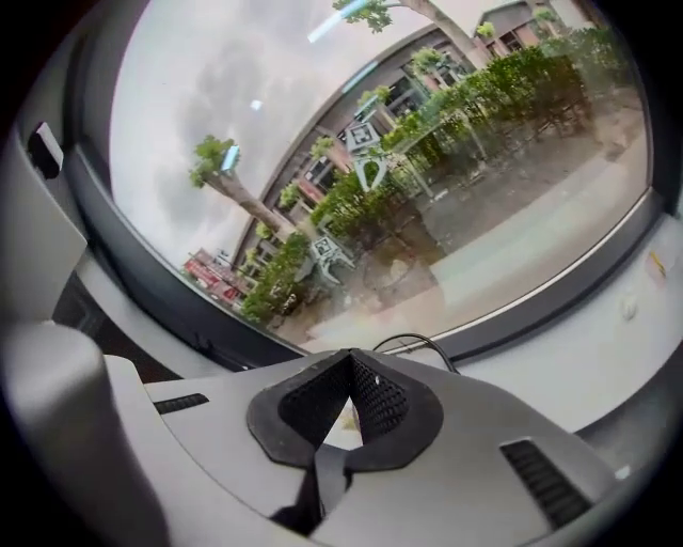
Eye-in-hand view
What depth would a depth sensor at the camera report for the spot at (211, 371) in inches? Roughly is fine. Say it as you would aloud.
Thirty-five inches.
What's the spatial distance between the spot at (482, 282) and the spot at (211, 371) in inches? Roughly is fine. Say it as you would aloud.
Sixty-six inches.
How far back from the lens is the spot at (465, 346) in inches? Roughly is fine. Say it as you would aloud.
Fourteen inches.
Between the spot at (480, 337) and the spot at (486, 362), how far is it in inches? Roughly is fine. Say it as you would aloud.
Three inches.
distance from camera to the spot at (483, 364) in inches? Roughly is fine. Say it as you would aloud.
Thirteen inches.
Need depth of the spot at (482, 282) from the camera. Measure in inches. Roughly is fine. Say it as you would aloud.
Seventeen inches.
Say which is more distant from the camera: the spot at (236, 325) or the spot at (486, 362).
The spot at (236, 325).
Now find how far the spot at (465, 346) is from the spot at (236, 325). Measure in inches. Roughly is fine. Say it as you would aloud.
Thirty inches.
